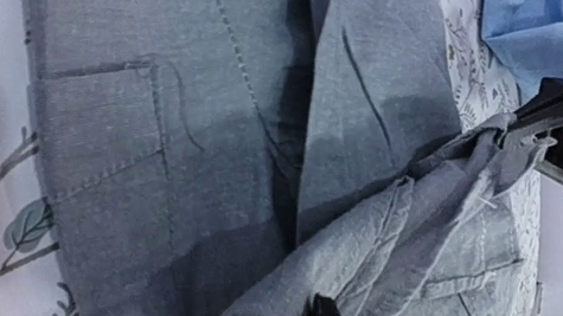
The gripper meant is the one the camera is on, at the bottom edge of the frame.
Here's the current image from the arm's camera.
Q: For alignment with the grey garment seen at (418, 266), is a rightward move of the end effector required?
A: Yes
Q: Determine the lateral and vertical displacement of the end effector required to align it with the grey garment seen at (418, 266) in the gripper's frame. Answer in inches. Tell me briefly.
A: Go 2.1 inches to the right and 1.8 inches down.
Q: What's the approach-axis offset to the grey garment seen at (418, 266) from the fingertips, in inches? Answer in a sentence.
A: The remaining forward travel before the fingers are even with the grey garment seen at (418, 266) is 2.2 inches.
